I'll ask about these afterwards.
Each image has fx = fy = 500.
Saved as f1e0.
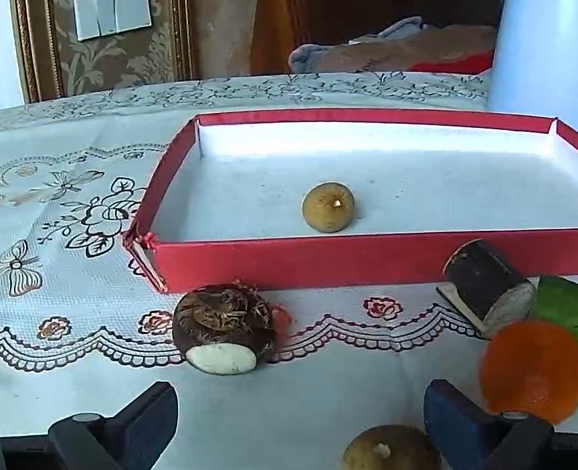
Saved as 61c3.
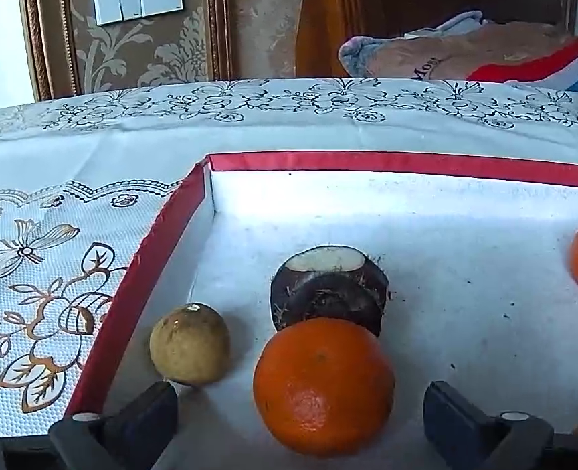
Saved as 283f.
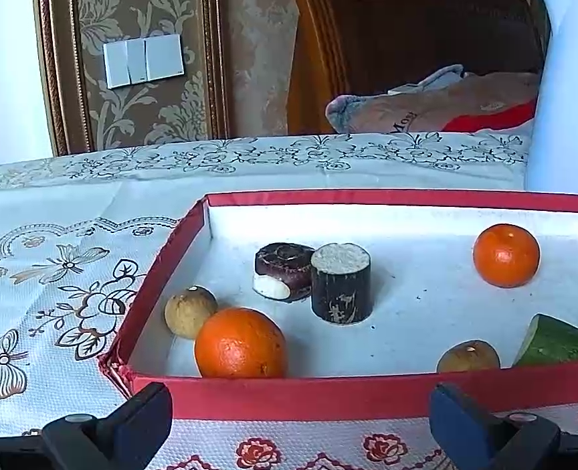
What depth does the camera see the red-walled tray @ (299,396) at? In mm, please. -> The red-walled tray @ (299,396) sits about 195 millimetres away.
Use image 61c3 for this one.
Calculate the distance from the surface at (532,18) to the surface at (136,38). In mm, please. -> Best guess: 1800 millimetres.
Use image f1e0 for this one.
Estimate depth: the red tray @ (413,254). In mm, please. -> It's roughly 231 millimetres from the lens.
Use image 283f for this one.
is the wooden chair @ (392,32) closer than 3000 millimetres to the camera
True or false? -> True.
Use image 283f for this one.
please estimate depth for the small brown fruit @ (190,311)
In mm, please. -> Close to 251 millimetres.
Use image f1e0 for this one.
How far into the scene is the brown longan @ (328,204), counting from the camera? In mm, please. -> I'd say 276 millimetres.
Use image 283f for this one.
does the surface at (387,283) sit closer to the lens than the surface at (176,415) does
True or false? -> False.
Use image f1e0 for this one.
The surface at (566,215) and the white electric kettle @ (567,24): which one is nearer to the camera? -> The surface at (566,215) is closest.
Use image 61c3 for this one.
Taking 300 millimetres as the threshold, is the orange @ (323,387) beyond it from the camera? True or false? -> False.
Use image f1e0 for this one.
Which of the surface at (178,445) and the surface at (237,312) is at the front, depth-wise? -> The surface at (178,445) is closest.
